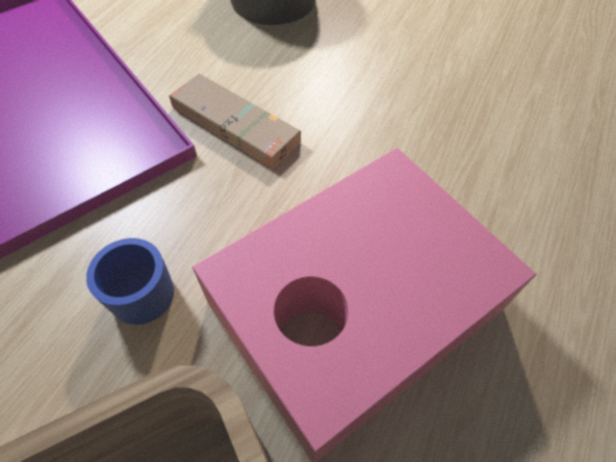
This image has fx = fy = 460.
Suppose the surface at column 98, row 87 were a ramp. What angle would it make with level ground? 0 deg
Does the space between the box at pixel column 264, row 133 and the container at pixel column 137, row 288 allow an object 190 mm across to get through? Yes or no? no
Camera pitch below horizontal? 58 deg
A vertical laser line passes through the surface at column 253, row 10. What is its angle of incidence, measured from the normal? 81 deg
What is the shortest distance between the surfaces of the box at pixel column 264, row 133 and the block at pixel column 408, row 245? 62 mm
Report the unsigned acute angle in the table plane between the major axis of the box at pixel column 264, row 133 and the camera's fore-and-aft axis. 53 deg
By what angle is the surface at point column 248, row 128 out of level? 0 deg
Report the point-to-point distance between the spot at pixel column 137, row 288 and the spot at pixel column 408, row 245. 156 mm
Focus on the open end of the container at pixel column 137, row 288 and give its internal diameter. 32 mm
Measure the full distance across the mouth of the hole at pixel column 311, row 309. 36 mm
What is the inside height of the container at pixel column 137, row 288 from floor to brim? 26 mm
